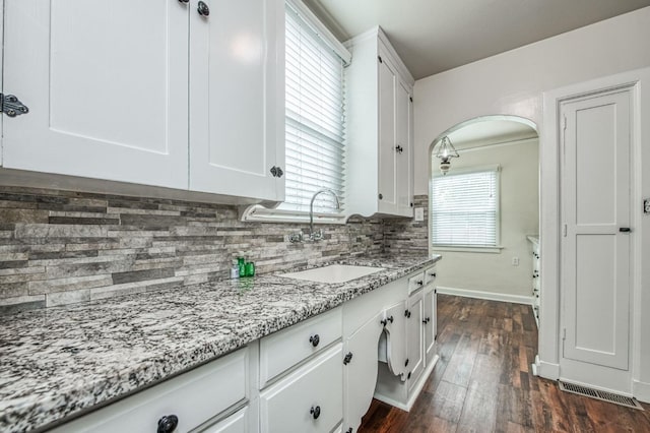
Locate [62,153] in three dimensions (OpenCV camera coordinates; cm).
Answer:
(-59, -14, 65)

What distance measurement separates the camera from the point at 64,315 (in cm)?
78

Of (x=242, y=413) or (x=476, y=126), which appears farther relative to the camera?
(x=476, y=126)

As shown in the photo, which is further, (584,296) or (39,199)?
(584,296)

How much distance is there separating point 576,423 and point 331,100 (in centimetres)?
253

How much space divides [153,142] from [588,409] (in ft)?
9.00

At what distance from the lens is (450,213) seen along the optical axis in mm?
4859

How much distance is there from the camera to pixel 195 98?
36.5 inches

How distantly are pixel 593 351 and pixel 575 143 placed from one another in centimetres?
148

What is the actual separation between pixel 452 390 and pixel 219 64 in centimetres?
237

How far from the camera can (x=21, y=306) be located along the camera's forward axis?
791 mm

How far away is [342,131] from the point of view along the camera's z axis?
224cm

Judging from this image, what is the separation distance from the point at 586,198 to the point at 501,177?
2533 millimetres

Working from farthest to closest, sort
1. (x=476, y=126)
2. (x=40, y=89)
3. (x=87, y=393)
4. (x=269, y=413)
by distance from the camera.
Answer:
(x=476, y=126) > (x=269, y=413) > (x=40, y=89) > (x=87, y=393)

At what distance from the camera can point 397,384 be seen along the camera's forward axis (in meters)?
1.82

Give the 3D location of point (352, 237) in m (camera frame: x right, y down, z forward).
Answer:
(0.23, 0.17, 2.38)

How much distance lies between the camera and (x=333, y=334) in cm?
109

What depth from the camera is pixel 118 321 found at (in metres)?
0.73

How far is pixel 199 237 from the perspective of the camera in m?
1.24

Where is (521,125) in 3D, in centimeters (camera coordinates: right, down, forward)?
(265, -122, 388)

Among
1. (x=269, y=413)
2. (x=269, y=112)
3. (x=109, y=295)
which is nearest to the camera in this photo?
(x=269, y=413)

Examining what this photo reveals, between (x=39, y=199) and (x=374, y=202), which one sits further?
(x=374, y=202)

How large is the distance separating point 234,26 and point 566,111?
7.84 ft
